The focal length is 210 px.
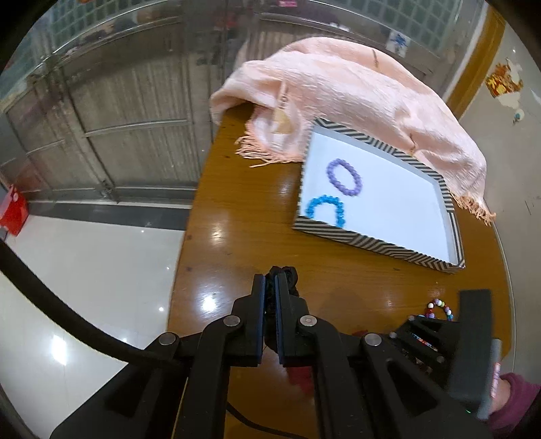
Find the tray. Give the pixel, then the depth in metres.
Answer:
(378, 241), 0.239 metres

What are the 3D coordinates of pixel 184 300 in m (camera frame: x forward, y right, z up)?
(0.210, -0.097, -0.083)

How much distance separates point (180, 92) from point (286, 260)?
701 millimetres

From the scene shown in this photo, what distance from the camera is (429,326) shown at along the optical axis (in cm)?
14.9

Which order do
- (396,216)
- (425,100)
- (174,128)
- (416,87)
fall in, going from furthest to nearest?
(174,128)
(416,87)
(425,100)
(396,216)

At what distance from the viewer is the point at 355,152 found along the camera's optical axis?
361 millimetres

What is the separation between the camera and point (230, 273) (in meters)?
0.23

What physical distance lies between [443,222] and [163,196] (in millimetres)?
1274

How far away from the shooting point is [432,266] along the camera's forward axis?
26.3 centimetres

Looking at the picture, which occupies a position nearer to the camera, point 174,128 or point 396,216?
point 396,216

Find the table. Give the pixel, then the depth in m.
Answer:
[257,210], 0.279 m

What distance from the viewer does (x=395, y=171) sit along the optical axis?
0.36 meters

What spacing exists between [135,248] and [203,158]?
0.66m

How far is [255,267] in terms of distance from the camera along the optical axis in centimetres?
24.1

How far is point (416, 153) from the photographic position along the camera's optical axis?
40.1 centimetres

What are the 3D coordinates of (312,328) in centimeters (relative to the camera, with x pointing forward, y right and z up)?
(7.1, 1.6, -3.9)

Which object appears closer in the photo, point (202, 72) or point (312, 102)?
point (312, 102)

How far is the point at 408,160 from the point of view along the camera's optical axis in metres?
0.35

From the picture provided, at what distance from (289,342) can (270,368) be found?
0.16 metres
